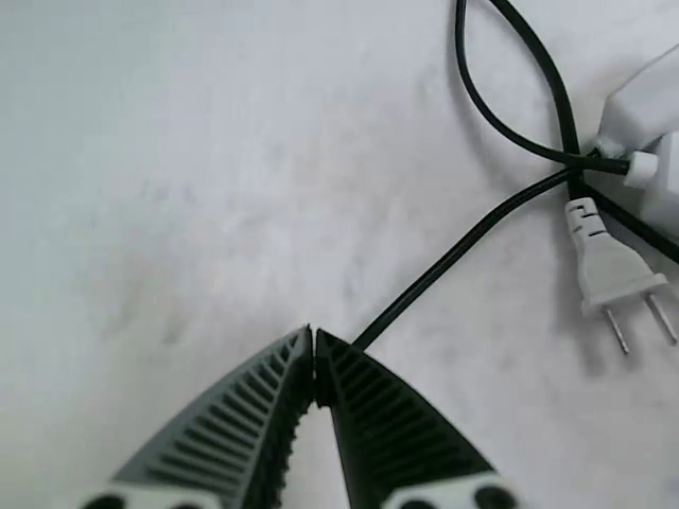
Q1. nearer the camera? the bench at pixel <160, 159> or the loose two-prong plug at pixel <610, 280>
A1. loose two-prong plug

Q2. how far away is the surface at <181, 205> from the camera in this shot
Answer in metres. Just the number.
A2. 0.172

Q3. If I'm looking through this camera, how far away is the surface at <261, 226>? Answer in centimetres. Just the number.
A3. 16.4

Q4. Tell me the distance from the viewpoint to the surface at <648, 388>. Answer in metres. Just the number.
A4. 0.130

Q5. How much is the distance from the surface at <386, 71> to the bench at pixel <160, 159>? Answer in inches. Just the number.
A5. 3.5

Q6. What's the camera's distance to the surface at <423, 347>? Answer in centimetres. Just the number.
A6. 14.3

